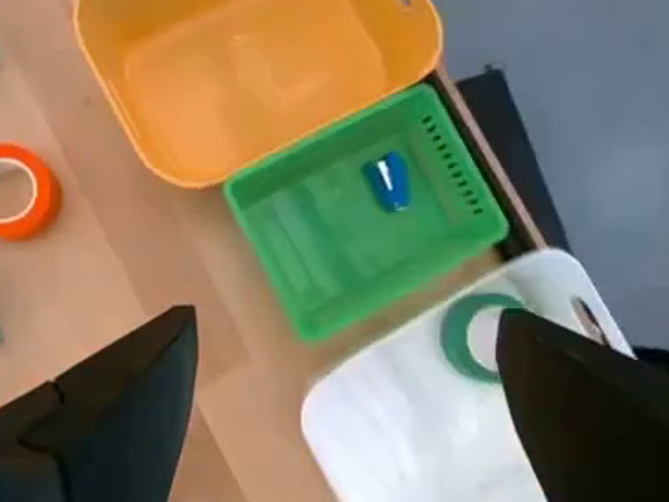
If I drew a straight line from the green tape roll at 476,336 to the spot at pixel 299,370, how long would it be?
12.2 centimeters
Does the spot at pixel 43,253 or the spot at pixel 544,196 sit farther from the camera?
The spot at pixel 544,196 is further.
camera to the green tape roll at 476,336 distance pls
It's roughly 41.1 centimeters from the lens.
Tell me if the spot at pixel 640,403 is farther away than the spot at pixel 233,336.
no
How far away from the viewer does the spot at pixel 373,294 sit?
The depth is 38.4 centimeters.
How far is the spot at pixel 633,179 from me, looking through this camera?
Approximately 143.1 centimeters.
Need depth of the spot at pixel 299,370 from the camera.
It's 41.4 centimeters away.
